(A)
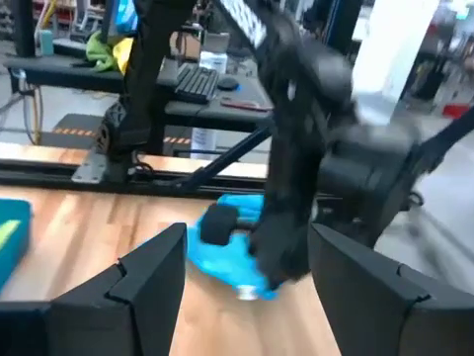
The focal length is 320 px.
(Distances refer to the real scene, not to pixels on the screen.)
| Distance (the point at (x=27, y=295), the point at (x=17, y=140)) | 2462 millimeters |
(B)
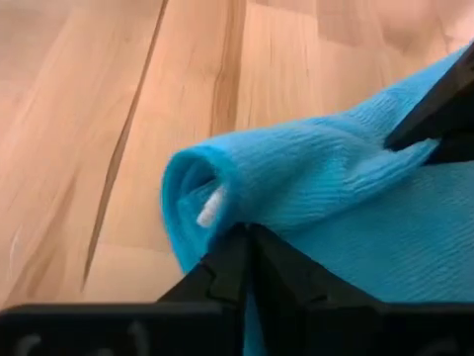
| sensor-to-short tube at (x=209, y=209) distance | 98 millimeters |
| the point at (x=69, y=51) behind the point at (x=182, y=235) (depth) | 34 millimeters |
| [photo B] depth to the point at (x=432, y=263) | 120 millimeters |
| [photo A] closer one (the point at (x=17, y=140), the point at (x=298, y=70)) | the point at (x=298, y=70) |
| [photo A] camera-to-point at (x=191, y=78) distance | 1062 millimeters |
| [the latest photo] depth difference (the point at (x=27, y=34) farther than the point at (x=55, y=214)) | 35 millimeters |
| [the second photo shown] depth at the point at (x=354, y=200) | 114 millimeters |
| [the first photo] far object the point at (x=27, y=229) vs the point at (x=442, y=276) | the point at (x=442, y=276) |
